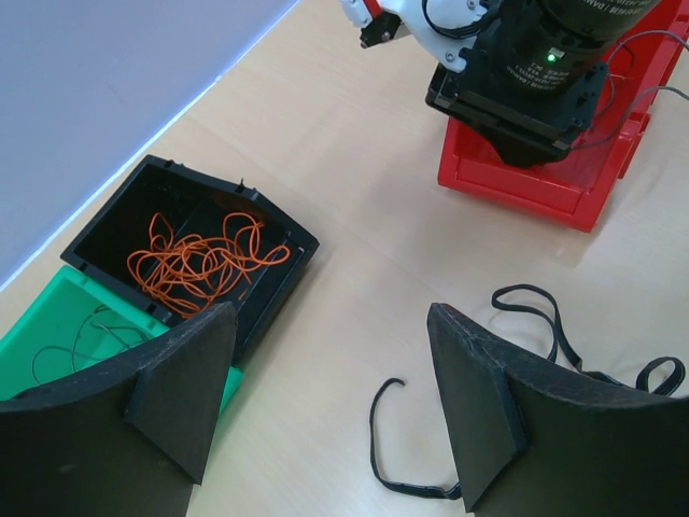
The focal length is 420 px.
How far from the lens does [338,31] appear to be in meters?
0.506

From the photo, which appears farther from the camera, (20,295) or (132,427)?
(20,295)

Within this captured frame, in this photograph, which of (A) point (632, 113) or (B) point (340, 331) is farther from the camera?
(B) point (340, 331)

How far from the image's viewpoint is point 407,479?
0.283 m

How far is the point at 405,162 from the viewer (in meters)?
0.395

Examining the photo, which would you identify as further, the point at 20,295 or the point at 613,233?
the point at 20,295

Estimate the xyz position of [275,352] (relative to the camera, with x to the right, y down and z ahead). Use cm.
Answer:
(-6.0, 7.3, 35.1)

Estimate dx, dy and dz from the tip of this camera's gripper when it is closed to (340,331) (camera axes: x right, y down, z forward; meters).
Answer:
(0.000, 0.038, 0.193)

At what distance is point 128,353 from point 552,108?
0.252 m

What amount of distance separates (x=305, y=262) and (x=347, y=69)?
256 mm

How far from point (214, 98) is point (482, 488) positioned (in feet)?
1.762

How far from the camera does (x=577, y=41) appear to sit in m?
0.194

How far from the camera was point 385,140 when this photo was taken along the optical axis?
0.414 m

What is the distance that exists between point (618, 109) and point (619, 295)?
167 mm

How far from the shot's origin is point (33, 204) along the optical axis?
0.471 m

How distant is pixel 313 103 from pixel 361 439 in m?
0.348

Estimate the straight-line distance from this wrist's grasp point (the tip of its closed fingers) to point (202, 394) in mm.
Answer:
51

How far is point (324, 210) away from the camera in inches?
15.72

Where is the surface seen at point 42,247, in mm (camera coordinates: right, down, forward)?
(-366, -21, 500)

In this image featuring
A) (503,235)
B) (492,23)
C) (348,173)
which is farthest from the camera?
(348,173)

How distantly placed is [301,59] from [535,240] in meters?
0.352

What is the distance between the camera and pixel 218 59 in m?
0.532

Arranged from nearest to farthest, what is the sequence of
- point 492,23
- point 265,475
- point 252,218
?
point 492,23 → point 265,475 → point 252,218

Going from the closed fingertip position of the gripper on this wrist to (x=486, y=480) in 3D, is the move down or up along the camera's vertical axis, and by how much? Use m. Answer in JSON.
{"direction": "down", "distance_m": 0.031}

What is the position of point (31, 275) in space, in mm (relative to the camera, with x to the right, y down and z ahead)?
(-366, 12, 484)

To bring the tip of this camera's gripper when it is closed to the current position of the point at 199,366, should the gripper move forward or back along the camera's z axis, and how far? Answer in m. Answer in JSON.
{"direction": "back", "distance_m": 0.034}

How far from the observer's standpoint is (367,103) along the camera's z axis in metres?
0.441
